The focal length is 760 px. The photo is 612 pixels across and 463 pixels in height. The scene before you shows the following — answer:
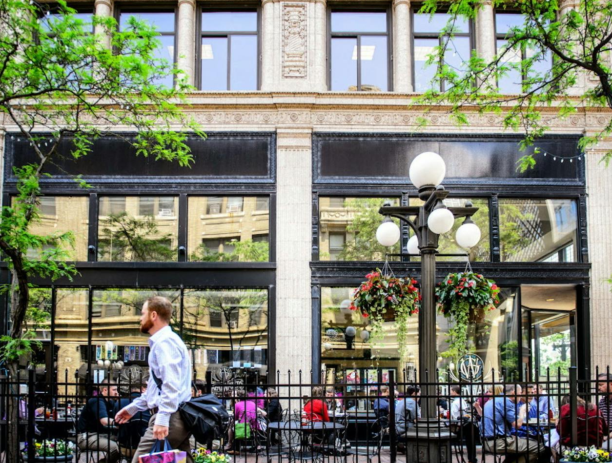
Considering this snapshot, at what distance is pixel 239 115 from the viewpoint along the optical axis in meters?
17.8

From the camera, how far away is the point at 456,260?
57.9 feet

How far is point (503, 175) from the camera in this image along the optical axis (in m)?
17.8

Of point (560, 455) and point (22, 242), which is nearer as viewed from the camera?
point (560, 455)

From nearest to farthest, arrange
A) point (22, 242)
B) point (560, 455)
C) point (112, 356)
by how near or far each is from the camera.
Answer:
point (560, 455) → point (22, 242) → point (112, 356)

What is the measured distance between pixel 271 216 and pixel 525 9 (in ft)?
25.4

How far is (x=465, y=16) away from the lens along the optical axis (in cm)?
1240

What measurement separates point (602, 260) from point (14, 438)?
42.1 ft

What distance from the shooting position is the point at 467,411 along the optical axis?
14.1 meters

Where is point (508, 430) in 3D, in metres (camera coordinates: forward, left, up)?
(11.73, -3.09, -3.03)

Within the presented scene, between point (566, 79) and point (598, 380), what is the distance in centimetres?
610

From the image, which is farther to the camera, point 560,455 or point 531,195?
point 531,195

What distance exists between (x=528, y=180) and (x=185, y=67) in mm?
8470

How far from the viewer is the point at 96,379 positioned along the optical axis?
16851mm

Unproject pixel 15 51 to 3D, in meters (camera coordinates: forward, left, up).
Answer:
(11.08, 4.23, 2.63)

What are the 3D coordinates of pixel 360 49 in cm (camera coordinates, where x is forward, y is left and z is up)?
(1866, -134, 445)

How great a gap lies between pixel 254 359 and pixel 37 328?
16.2 feet

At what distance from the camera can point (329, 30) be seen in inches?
735

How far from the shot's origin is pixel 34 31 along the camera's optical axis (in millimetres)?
15028

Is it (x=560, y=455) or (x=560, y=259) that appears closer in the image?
(x=560, y=455)

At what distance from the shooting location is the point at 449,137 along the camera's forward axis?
1770cm

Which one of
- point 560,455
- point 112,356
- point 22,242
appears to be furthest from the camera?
point 112,356

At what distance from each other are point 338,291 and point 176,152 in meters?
4.80
